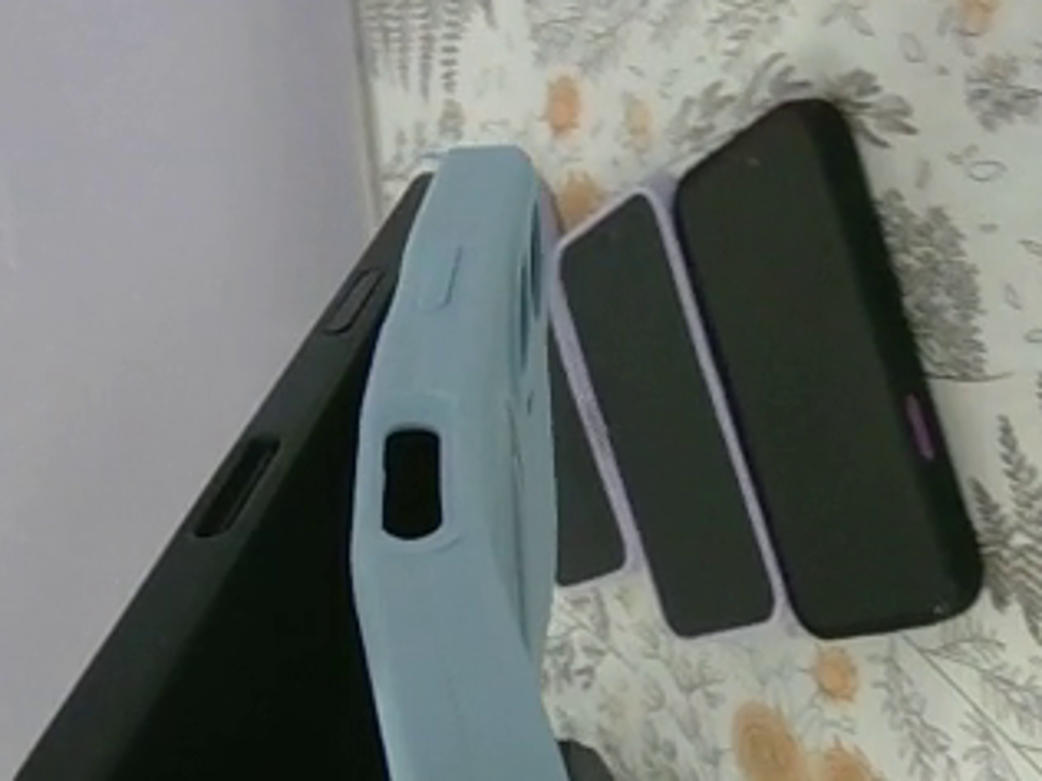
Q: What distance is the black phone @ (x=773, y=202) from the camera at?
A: 0.406 meters
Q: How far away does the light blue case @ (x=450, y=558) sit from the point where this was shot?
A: 0.118 meters
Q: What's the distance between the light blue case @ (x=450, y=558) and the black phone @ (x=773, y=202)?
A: 0.318 meters
